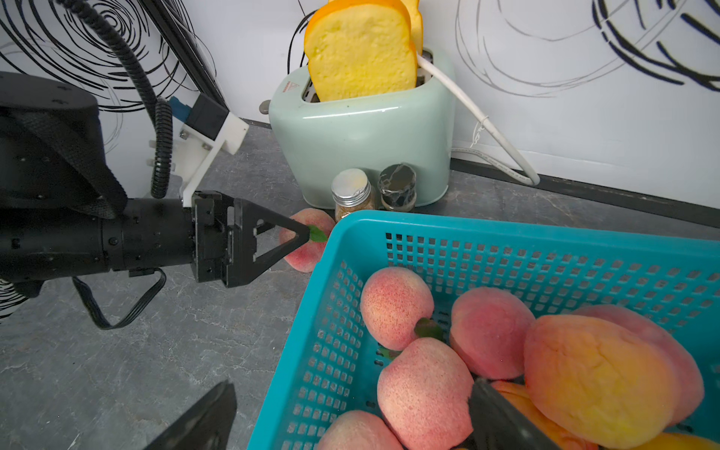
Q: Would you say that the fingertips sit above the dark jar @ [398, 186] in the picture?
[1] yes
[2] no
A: 2
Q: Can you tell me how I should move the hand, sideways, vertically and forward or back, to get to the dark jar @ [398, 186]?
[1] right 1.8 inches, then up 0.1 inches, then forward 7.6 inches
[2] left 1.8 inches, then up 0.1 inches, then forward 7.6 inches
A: 1
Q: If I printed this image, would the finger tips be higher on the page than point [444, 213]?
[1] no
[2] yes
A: 1
